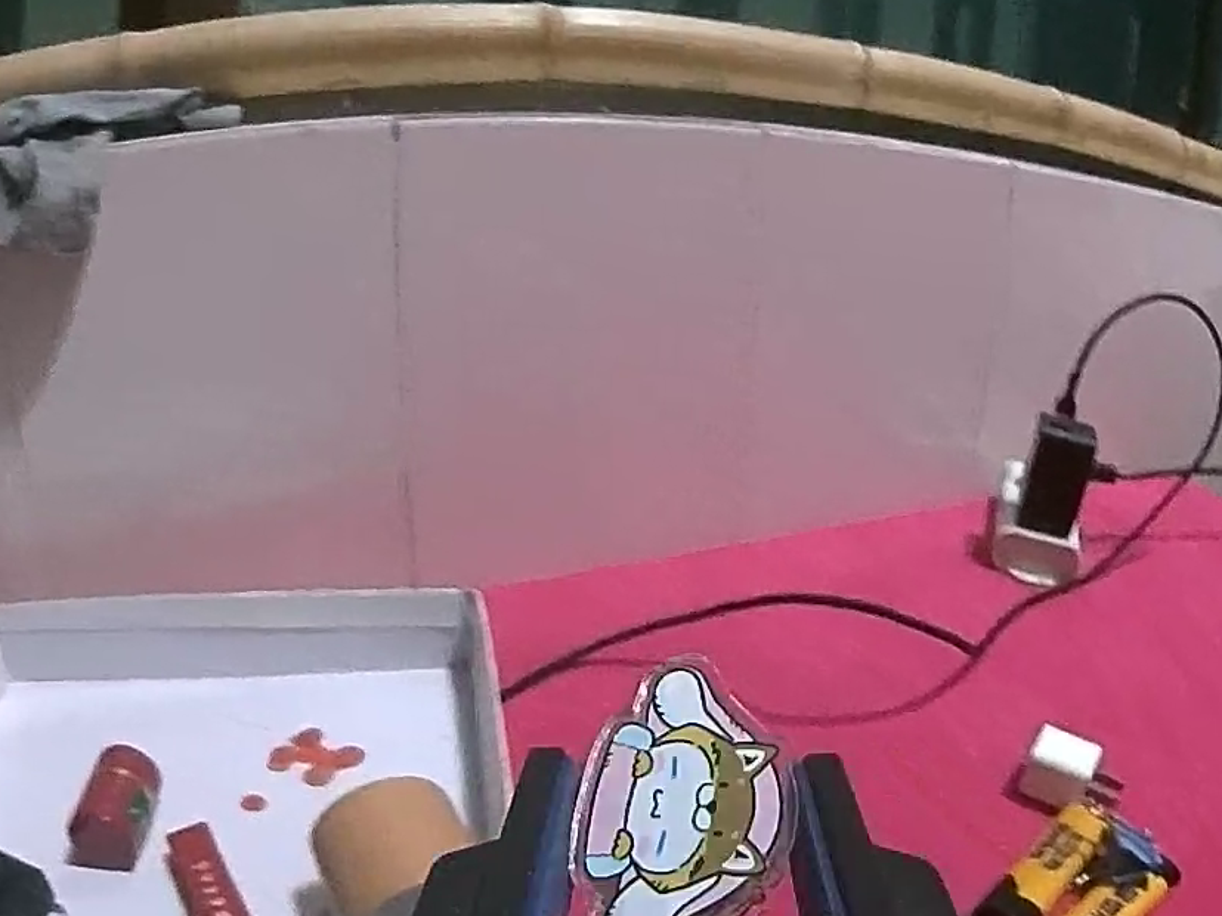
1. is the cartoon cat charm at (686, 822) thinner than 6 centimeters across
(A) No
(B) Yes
(B) Yes
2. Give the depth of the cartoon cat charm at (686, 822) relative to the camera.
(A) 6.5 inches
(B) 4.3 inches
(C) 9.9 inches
(B) 4.3 inches
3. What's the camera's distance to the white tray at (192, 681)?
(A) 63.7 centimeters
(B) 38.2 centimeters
(B) 38.2 centimeters
